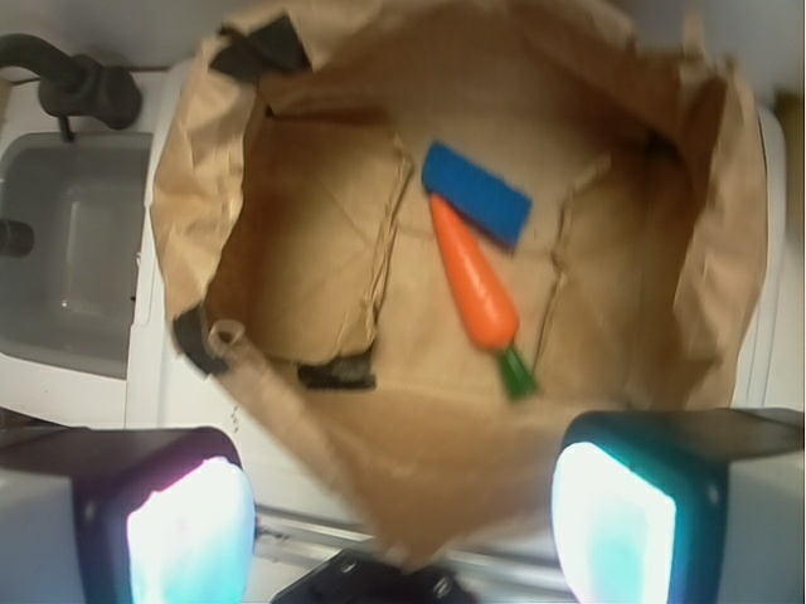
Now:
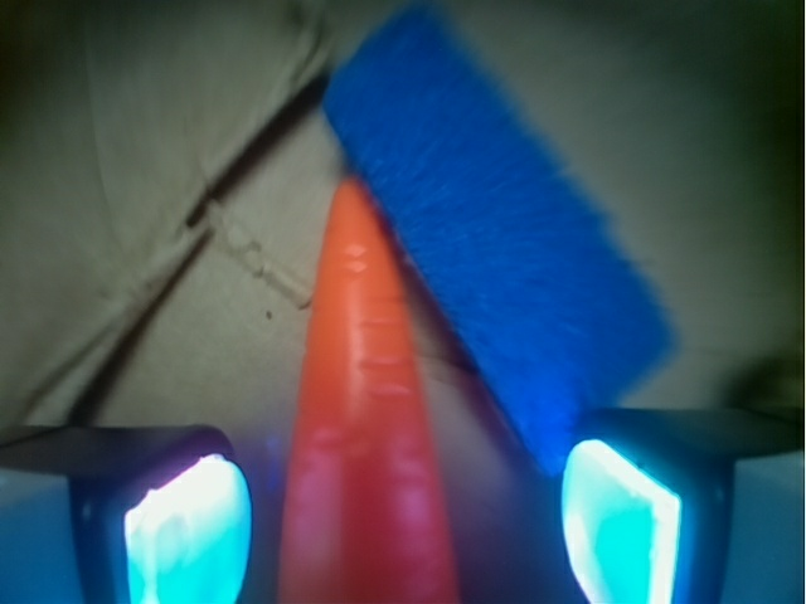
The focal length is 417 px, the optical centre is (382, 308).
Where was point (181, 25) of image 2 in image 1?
[358, 167]
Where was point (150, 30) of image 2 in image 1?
[347, 172]
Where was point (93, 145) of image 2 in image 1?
[346, 214]
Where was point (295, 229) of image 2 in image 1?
[421, 216]
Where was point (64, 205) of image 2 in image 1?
[345, 236]
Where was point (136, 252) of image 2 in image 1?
[377, 241]
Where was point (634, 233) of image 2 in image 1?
[520, 179]
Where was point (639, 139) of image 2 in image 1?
[512, 150]
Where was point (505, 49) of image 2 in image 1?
[462, 138]
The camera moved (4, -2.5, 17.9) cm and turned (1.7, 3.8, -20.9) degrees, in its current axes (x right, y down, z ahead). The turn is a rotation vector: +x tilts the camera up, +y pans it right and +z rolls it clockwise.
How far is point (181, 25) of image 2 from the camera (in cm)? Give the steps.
Match in image 1: (358, 167)
Lens distortion: too large to triangulate
Estimated depth ≈ 8.0 cm
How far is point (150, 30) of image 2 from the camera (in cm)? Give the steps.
Match in image 1: (347, 172)
Lens distortion: too large to triangulate
Estimated depth ≈ 8.1 cm
